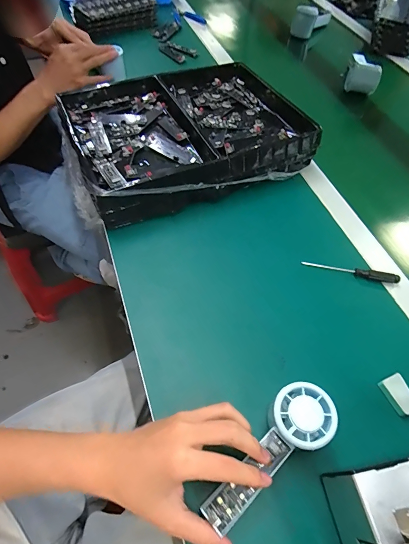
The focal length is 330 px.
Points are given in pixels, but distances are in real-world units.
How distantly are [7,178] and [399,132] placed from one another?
1.579 m

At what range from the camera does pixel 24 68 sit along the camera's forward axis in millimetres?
747

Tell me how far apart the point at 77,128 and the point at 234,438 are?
53.1 centimetres

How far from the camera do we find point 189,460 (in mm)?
271

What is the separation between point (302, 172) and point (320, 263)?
18.9cm

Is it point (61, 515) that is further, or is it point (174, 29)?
point (174, 29)

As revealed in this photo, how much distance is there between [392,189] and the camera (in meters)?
1.642

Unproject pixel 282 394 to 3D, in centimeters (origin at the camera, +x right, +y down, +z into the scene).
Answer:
(7.6, 11.9, 31.7)

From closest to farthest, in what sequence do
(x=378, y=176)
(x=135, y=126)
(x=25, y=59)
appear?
1. (x=135, y=126)
2. (x=25, y=59)
3. (x=378, y=176)

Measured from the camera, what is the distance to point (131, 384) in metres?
0.587

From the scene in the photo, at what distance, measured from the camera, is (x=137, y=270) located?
448mm

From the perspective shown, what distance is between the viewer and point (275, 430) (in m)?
0.313

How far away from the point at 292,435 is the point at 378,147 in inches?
64.33

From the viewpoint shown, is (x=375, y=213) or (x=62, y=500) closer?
(x=62, y=500)

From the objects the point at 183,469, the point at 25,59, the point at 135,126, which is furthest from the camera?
the point at 25,59

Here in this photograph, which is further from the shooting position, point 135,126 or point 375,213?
point 375,213

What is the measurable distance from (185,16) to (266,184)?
0.737 meters

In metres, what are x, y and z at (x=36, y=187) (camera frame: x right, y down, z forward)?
(-0.383, -0.194, 0.749)

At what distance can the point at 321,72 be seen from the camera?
42.68 inches

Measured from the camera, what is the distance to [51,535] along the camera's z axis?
394 mm

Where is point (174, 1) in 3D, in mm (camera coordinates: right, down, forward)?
(-91, -826, 1001)

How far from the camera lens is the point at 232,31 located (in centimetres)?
158.8

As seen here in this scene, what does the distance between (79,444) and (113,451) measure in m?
0.037
